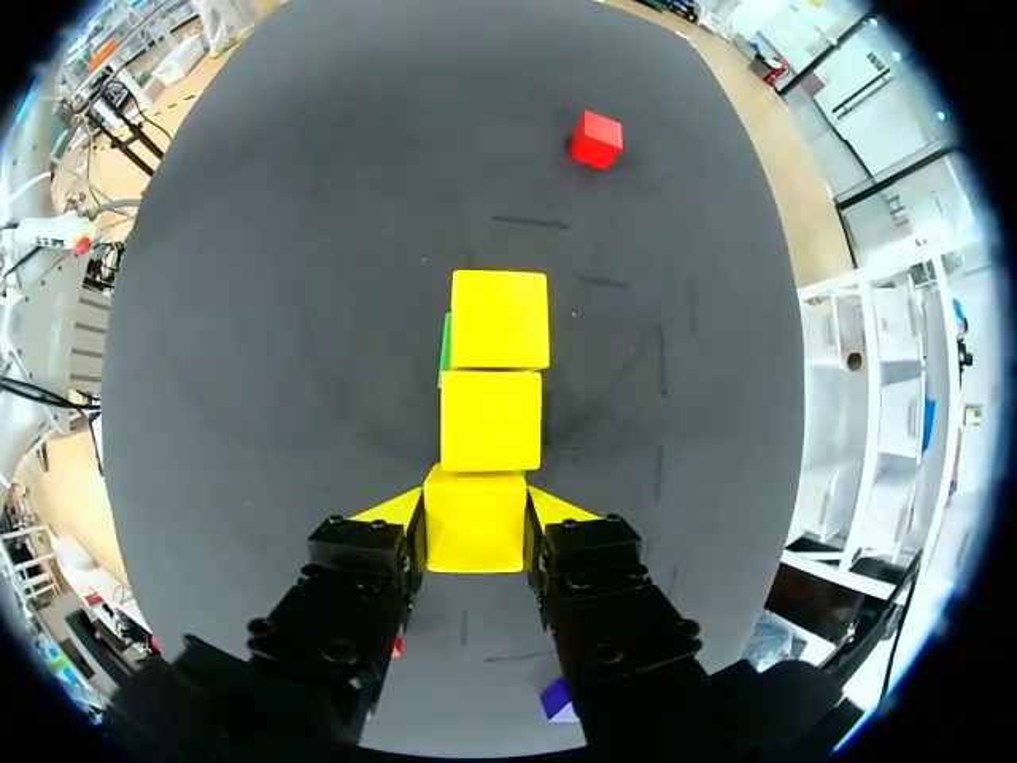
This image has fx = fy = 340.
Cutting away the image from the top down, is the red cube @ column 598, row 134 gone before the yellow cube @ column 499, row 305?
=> yes
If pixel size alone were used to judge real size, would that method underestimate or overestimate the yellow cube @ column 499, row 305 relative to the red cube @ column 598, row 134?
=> overestimate
